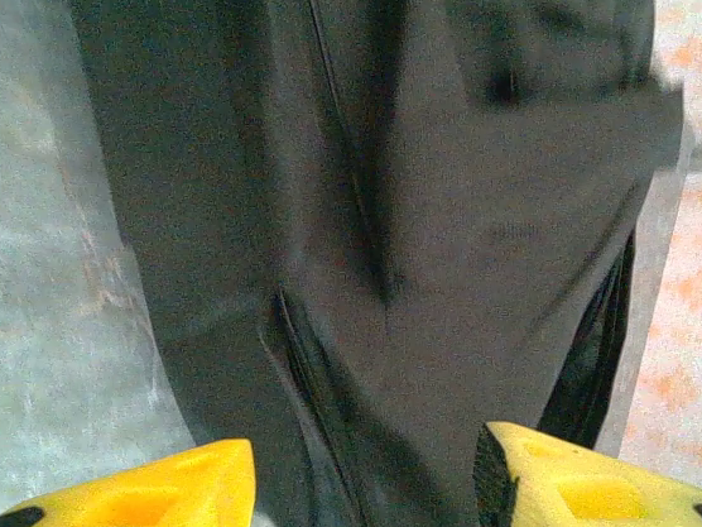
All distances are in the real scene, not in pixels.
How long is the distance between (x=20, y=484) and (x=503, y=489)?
0.22 metres

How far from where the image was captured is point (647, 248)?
0.62 metres

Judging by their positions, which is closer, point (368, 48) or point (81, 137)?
point (368, 48)

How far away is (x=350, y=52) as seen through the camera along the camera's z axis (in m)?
0.13

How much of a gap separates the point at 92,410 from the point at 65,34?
15.8 cm

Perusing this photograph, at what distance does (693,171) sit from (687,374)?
296 mm

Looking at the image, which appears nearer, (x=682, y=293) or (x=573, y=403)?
(x=573, y=403)

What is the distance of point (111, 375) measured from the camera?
0.22 meters

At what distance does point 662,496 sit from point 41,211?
220 millimetres

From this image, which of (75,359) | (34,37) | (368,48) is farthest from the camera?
(75,359)

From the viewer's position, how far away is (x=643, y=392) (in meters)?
0.67

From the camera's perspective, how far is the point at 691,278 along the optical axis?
0.68 meters

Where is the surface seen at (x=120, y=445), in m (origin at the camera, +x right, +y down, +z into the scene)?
(-0.106, 0.084, 0.228)

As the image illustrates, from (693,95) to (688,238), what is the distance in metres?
0.20

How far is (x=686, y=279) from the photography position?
68.2 cm

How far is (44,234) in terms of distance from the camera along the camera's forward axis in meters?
0.20

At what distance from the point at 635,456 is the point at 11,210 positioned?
28.95 inches

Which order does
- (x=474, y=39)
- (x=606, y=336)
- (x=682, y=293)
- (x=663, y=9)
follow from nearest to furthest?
1. (x=474, y=39)
2. (x=606, y=336)
3. (x=663, y=9)
4. (x=682, y=293)

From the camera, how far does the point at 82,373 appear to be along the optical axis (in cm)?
21.5

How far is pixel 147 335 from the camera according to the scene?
232mm

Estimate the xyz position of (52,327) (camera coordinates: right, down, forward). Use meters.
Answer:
(-0.124, 0.027, 0.206)

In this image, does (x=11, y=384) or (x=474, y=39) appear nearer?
(x=474, y=39)

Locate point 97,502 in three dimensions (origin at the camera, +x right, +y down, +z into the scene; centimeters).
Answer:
(-3.3, 3.1, 6.4)
